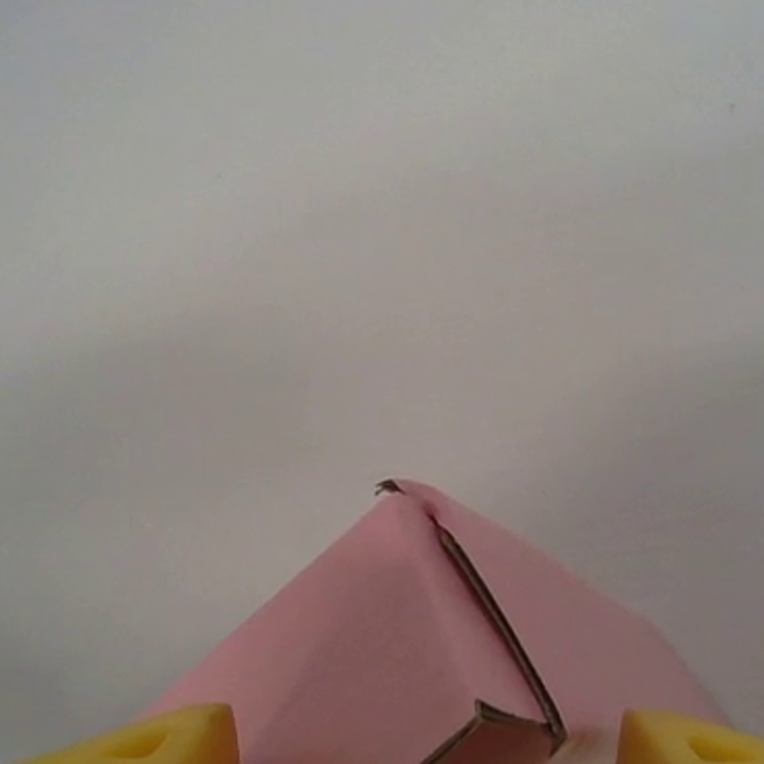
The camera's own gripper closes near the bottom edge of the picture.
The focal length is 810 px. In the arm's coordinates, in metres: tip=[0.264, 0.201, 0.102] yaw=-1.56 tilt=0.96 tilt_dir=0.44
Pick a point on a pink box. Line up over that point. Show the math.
Pink box: at (411, 680)
Where the gripper would land: (439, 743)
Error right in the picture ≈ 0.002 m
Error up in the picture ≈ 0.006 m
Picture right, in the arm's axes = (cos(yaw), sin(yaw)) = (cos(-1.56), sin(-1.56)) = (0.011, -1.000)
Picture up, in the arm's axes = (-sin(yaw), cos(yaw)) = (1.000, 0.011)
Move = error right · picture right + error up · picture up = 0.002 · (0.011, -1.000) + 0.006 · (1.000, 0.011) = (0.006, -0.002) m
New position = tip + move = (0.264, 0.201) + (0.006, -0.002) = (0.270, 0.199) m
Length of the move = √(0.006² + (-0.002)²) = 0.006 m
Lined up before the move (within 0.02 m)? 0.006 < 0.02, so yes
